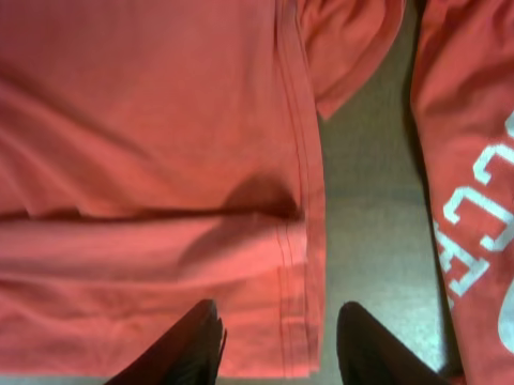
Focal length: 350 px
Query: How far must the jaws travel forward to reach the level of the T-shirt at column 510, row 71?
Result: 18 centimetres.
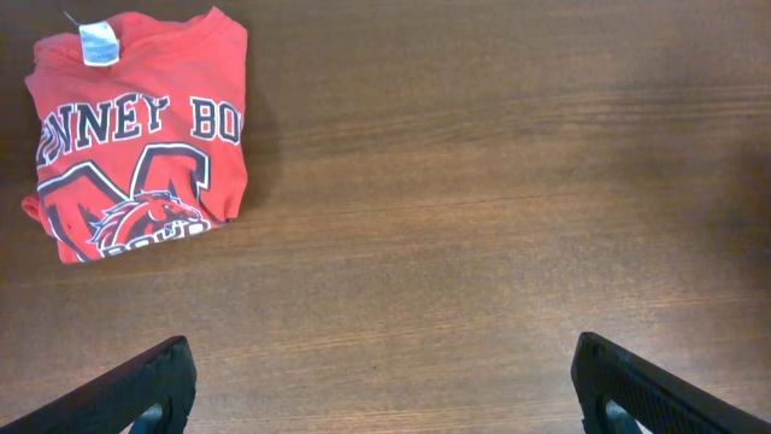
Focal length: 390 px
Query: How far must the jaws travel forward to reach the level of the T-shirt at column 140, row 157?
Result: 21 centimetres.
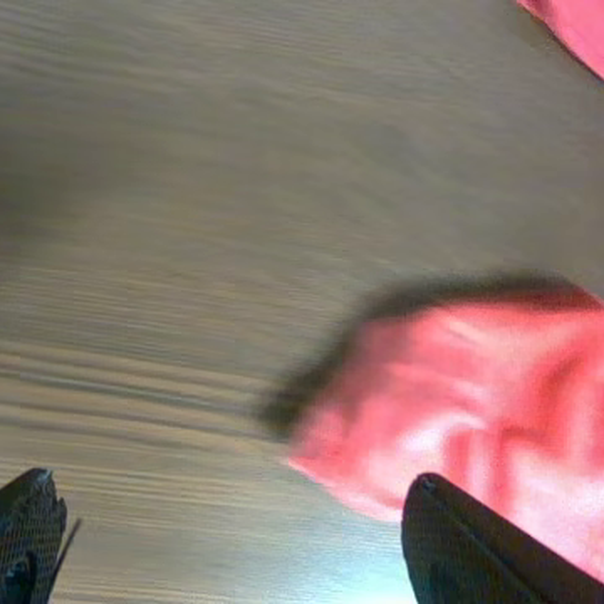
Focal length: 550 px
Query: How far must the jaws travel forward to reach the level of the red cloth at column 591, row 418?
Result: 13 centimetres.
